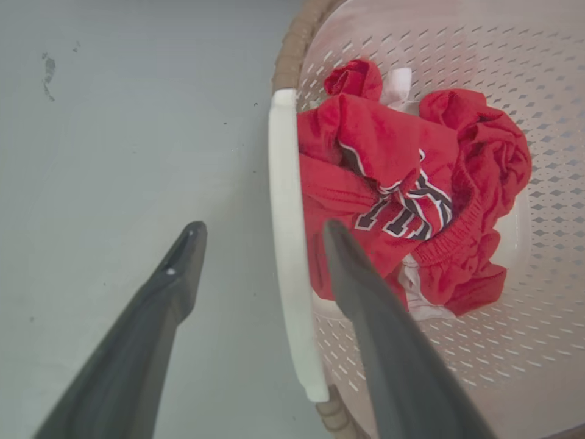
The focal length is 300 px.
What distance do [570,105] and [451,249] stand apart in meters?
0.179

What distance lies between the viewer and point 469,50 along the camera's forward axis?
0.717 ft

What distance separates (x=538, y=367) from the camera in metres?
0.219

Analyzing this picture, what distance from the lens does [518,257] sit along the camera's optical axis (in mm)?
323

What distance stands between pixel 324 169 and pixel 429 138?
88mm

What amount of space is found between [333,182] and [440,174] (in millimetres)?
92

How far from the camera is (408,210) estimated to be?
21.6 centimetres

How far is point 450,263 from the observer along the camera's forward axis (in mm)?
224

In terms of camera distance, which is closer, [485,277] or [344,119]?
[344,119]

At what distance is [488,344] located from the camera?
9.81 inches

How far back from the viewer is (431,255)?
22.1cm

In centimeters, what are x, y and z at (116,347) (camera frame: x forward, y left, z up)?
(6.0, 3.7, -2.7)

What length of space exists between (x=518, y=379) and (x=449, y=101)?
0.217 m

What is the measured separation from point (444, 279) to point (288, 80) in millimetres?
184

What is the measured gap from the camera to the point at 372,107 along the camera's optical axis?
0.184 metres

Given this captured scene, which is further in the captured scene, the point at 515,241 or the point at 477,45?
the point at 515,241

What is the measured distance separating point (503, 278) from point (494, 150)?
0.139m

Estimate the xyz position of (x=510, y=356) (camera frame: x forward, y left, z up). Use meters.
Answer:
(0.234, -0.166, -0.105)

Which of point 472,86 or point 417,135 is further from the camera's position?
point 472,86

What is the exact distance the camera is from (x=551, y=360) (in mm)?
223

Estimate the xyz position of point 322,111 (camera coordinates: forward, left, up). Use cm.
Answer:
(17.8, -1.8, 6.4)
